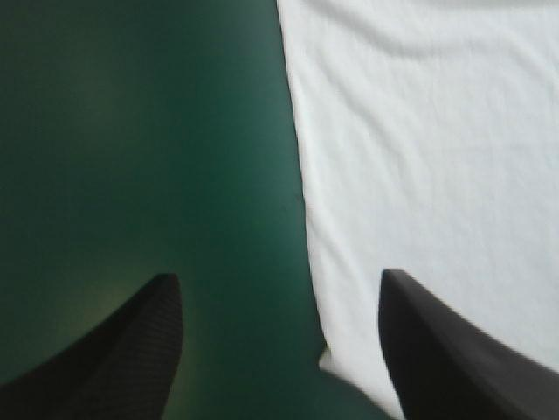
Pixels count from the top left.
Q1. Checking: how far is point (236,267) from my camera right now? (in inches) Return JSON.
A1. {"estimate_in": 12.5}

Q2. Tell me how far into the scene the bare cover near (130,131) sits, measured from the camera. (in inches) Return JSON.
A2. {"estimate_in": 13.7}

Q3. What's the distance to point (431,206) from the camera position? (in inches) Return JSON.
A3. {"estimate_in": 12.4}

Q4. How far from the camera would you say point (115,217) is? (in inches) Return JSON.
A4. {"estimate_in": 13.1}

Q5. Depth reading at point (315,197)? (in inches) Return JSON.
A5. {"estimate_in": 12.7}

